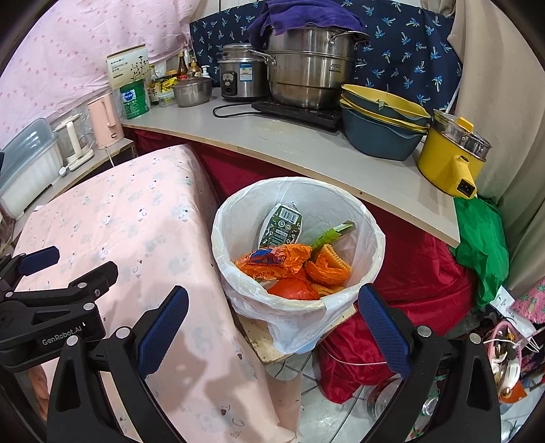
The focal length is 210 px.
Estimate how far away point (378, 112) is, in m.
0.338
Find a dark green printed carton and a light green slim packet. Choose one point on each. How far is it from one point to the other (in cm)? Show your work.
Dark green printed carton: at (282, 226), depth: about 37.8 cm
Light green slim packet: at (332, 234), depth: about 33.8 cm
Offset in the image plane: about 8.2 cm
Depth offset = 37.8 - 33.8 = 4.0 cm
Distance = sqrt(offset in the image plane^2 + depth offset^2) = sqrt(8.2^2 + 4.0^2) = 9.1 cm
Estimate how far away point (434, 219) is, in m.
0.299
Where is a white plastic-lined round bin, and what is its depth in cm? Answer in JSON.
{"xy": [366, 224], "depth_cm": 31.6}
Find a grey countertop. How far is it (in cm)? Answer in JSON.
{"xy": [306, 143], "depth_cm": 45.7}
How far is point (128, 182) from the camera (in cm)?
40.6
